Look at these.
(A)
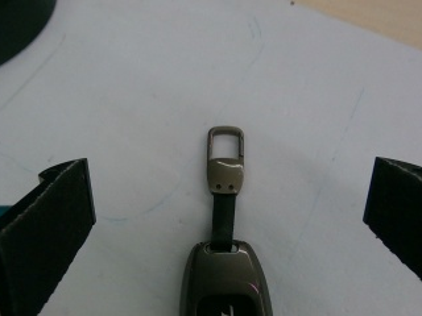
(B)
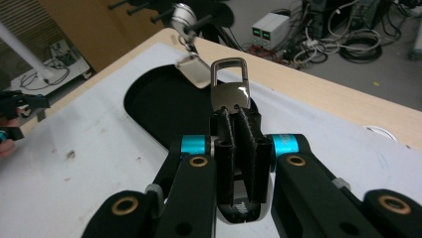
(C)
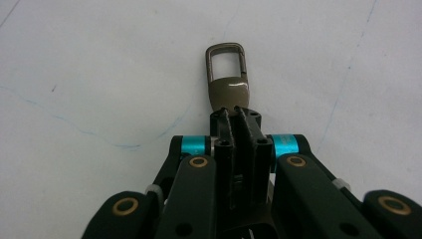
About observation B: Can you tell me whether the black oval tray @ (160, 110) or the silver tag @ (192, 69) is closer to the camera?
silver tag
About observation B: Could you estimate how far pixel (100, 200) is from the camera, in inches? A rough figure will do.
13
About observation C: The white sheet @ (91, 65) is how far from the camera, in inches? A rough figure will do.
5
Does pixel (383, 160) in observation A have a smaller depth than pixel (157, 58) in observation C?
Yes
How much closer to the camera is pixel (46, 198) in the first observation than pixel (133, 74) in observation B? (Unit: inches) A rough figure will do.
19
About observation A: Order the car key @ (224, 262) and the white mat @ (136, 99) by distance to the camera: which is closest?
car key
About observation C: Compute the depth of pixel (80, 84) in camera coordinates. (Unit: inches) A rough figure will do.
5
